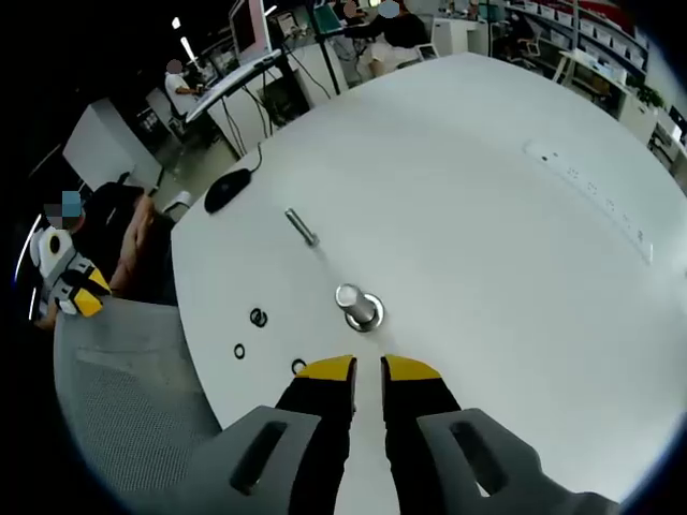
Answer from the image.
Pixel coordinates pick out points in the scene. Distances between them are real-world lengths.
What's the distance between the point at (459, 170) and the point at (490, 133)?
0.125 m
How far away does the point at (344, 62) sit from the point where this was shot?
1.854 m
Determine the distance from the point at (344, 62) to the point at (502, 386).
2.875 m
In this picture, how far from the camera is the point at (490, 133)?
0.292 m
